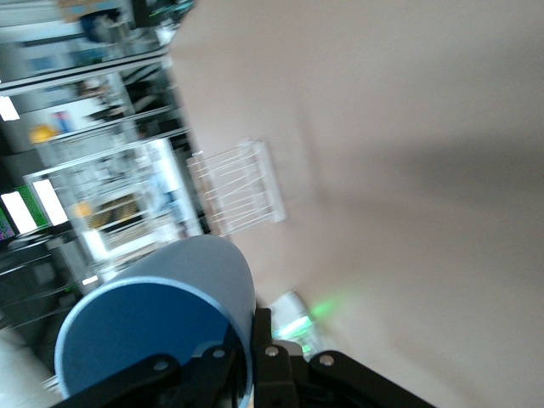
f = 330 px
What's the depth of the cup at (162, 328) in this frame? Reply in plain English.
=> Looks like 19.7 cm.
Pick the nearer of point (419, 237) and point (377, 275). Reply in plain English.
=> The nearer one is point (419, 237).
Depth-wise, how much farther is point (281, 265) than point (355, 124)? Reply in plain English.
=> Estimated 62.6 cm.
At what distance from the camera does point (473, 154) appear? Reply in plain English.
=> Estimated at 37.9 cm.
